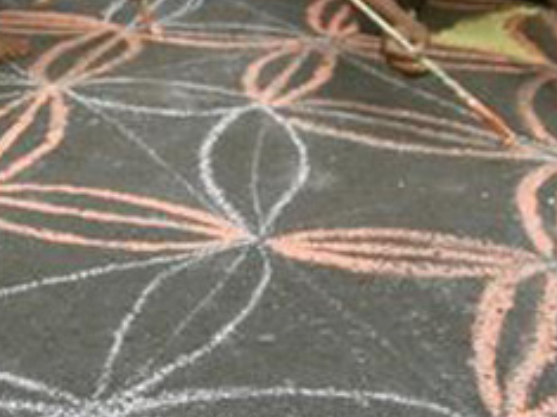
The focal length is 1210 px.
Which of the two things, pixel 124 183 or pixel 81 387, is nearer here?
pixel 81 387

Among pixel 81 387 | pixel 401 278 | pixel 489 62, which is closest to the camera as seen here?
pixel 81 387

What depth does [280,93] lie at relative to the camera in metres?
2.66

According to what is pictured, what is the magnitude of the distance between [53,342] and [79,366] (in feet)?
0.24

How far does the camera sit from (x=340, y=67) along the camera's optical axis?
281 centimetres

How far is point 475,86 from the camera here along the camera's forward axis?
2699 millimetres

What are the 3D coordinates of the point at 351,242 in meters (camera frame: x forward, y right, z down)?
(2.03, 0.12, 0.06)

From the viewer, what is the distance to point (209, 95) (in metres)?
2.64

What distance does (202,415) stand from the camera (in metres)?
1.59

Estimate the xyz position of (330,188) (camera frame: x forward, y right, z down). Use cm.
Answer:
(222, 9, -4)

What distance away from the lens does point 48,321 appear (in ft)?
5.83

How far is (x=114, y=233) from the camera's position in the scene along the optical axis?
204cm

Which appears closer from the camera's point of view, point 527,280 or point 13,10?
point 527,280

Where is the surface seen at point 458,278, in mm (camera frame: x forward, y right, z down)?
(1932, 278, 107)

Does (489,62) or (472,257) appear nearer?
(472,257)

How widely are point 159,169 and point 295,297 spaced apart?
0.53 meters

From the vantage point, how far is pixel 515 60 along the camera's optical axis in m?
2.85

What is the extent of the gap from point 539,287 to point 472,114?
2.31ft

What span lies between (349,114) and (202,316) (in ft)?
2.82

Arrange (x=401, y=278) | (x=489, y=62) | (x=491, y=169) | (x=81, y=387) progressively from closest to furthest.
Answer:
1. (x=81, y=387)
2. (x=401, y=278)
3. (x=491, y=169)
4. (x=489, y=62)

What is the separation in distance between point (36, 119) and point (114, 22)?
0.68 metres

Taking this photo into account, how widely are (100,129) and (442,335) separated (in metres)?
0.97

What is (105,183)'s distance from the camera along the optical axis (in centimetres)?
222
